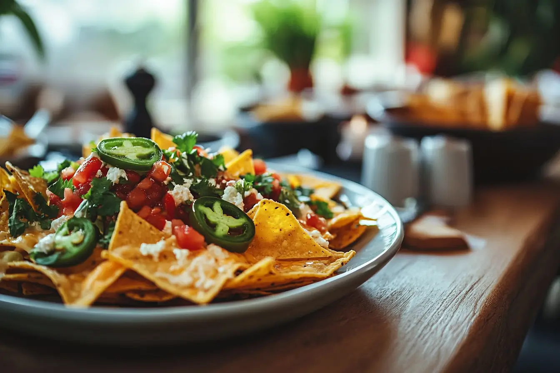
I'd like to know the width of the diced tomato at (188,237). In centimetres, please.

1.3 cm

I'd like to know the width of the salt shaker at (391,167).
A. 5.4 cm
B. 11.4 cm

A

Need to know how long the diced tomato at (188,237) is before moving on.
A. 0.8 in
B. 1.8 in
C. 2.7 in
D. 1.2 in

A

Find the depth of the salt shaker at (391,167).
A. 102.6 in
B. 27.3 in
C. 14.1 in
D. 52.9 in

B

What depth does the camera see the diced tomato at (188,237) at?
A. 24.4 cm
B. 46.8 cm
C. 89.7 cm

B

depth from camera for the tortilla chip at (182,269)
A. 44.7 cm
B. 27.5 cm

A

